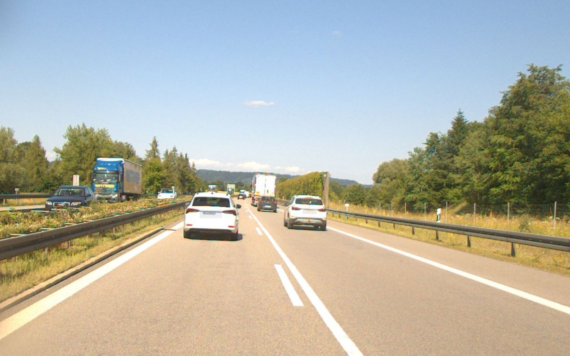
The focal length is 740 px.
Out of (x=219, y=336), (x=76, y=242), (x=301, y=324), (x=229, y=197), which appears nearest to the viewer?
(x=219, y=336)

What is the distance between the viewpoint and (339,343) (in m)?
7.60

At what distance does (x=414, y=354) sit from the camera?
23.4 feet

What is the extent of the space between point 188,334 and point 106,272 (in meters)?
5.98

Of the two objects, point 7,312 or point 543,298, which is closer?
point 7,312

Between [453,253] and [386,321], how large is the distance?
1305 centimetres

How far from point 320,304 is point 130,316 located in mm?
2718

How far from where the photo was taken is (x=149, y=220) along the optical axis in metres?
30.4

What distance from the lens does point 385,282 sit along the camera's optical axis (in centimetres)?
1314

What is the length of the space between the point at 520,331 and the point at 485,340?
0.84 meters

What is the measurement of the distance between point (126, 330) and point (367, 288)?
5243mm

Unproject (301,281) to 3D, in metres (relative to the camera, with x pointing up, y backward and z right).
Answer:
(-1.71, -12.89, 0.28)

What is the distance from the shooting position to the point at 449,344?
7.75 m

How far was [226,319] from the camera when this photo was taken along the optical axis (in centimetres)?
888

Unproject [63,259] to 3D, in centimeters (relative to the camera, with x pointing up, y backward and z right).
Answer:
(-143, -1339, -407)

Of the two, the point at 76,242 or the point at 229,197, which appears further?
the point at 229,197

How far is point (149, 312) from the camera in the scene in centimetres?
921

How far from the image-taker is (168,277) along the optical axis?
1299 cm

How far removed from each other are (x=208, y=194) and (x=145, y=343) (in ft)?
47.2

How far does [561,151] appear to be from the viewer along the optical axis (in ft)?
254

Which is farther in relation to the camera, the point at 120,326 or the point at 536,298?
the point at 536,298

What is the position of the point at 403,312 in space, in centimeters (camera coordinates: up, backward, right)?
(-168, -981, 155)

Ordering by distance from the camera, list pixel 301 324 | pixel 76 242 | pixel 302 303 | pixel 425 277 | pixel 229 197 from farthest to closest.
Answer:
pixel 229 197 → pixel 76 242 → pixel 425 277 → pixel 302 303 → pixel 301 324
